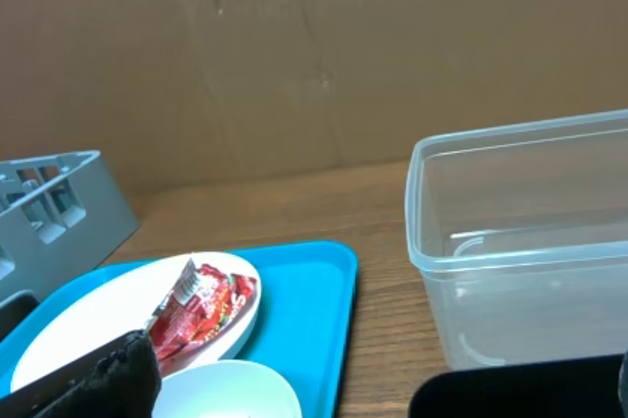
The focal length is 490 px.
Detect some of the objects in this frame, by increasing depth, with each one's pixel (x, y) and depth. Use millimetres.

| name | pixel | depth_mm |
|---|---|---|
| red snack packet | [204, 301] | 395 |
| white plate | [123, 304] | 435 |

